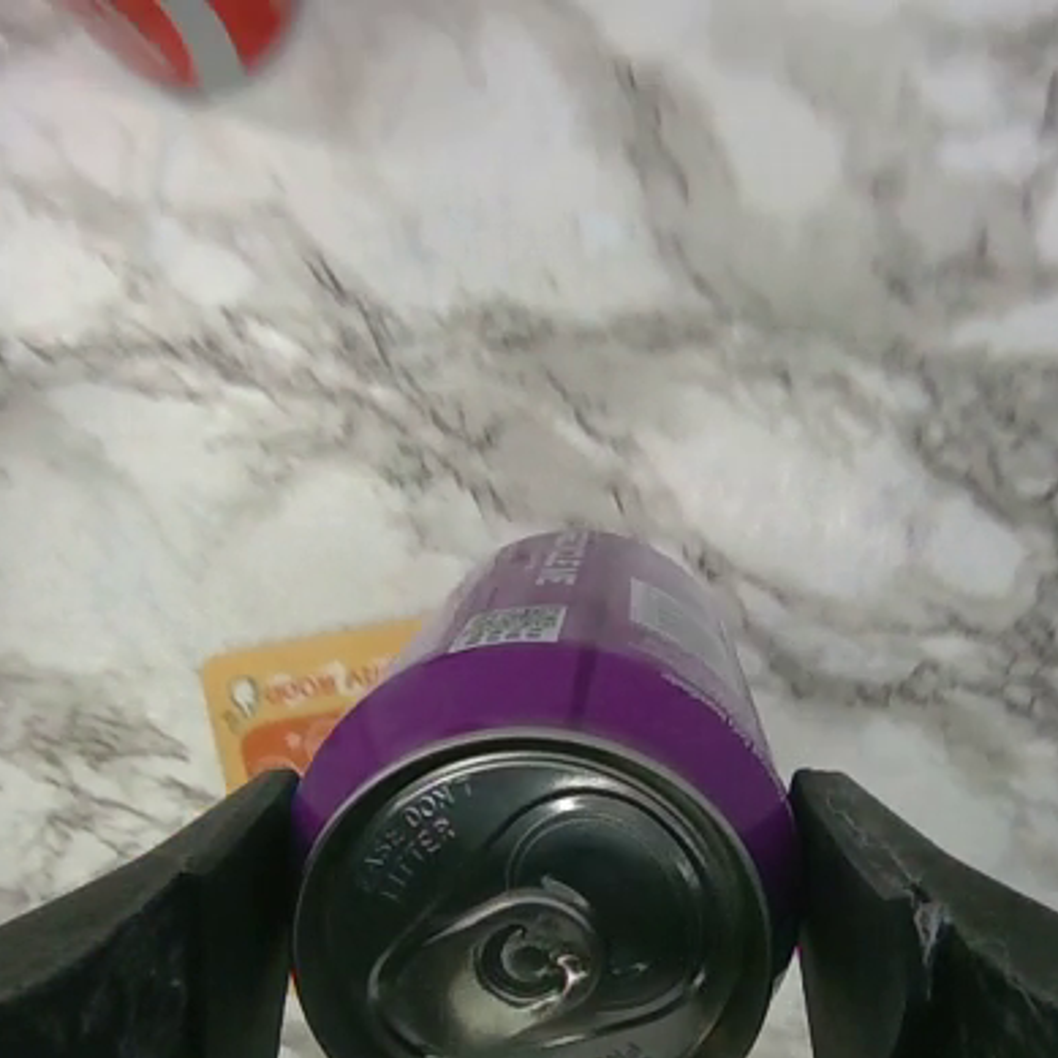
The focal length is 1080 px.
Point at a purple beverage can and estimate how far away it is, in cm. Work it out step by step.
Location: (550, 890)
Endpoints: (305, 845), (795, 845)
Span in pixels = 795 - 305 = 490 px
Actual span ≈ 5.6 cm
Depth = focal length · actual span / span in pixels = 1080 · 5.6 / 490 = 12.3 cm
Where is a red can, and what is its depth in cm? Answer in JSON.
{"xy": [180, 42], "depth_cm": 27.5}
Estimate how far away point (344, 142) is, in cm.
30.6
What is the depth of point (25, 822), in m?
0.331
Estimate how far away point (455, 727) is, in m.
0.116
